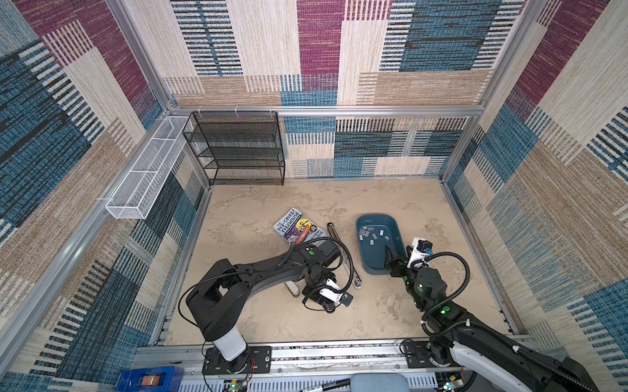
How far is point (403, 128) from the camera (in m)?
1.069
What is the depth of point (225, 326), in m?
0.468
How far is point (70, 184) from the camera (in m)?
0.576
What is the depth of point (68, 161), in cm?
57.1
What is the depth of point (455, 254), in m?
0.644
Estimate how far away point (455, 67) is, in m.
0.868
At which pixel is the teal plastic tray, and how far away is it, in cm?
(375, 231), 102.9 cm
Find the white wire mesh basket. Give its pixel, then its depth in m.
(130, 201), 0.706 m
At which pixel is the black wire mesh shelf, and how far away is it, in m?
(233, 146), 1.123 m
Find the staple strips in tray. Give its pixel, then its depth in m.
(364, 232), 1.028 m
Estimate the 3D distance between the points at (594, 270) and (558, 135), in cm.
35.4
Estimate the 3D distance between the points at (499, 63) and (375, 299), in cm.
91.4
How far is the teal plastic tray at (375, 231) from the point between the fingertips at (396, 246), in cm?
20.8
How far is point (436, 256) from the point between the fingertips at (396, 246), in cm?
16.2
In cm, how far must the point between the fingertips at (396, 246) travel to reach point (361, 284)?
19.2
